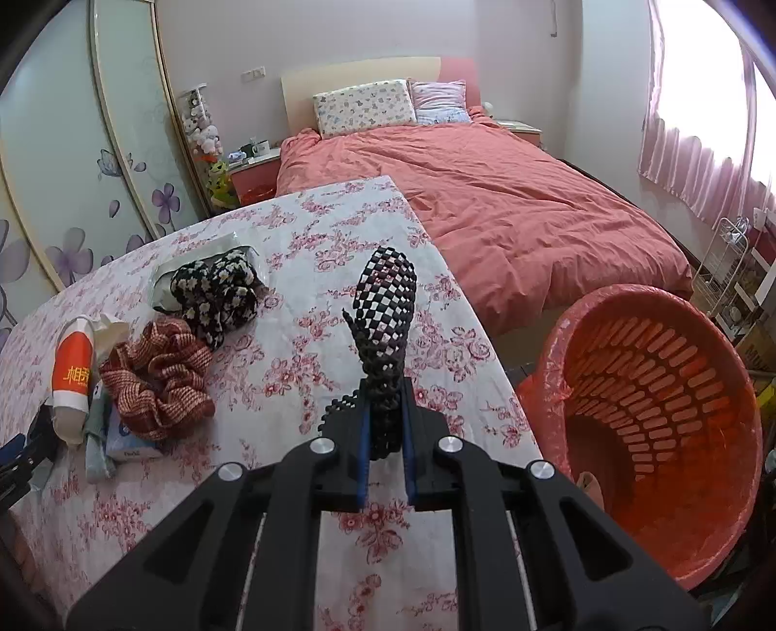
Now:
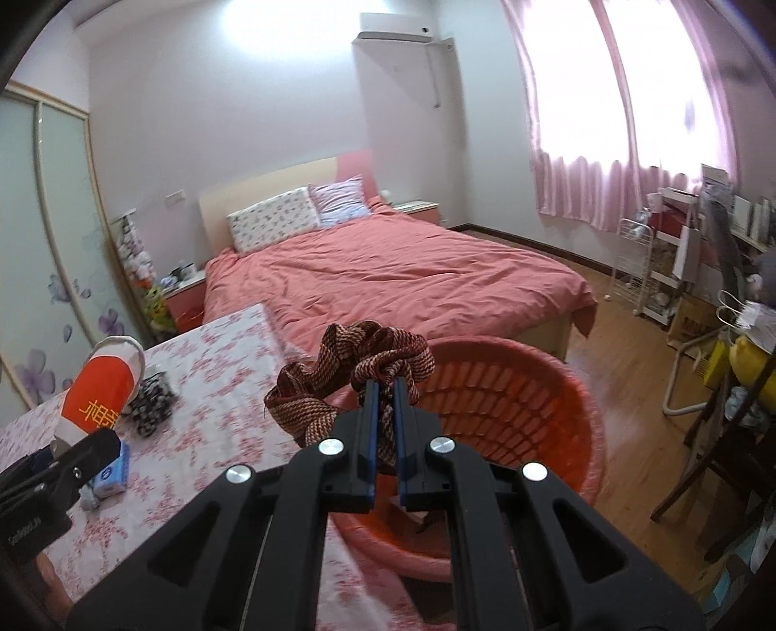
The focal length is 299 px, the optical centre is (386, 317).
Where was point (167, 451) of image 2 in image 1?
[245, 391]
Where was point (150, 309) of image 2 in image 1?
[212, 184]
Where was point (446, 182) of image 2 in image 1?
[550, 112]
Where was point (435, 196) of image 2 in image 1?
[537, 123]
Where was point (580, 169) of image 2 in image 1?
[693, 149]
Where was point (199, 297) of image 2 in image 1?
[271, 175]
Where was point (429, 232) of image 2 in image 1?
[537, 156]
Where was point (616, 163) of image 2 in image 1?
[729, 160]
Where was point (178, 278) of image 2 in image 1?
[248, 154]
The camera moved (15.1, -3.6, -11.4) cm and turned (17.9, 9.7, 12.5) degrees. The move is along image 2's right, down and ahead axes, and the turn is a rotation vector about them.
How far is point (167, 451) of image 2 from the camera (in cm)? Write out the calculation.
In image 1: (245, 391)
Lens distortion: too large to triangulate
Depth by eye ≈ 24.6 cm
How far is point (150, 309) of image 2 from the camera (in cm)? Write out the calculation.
In image 1: (212, 184)
Lens distortion: too large to triangulate
Depth by eye ≈ 187.2 cm
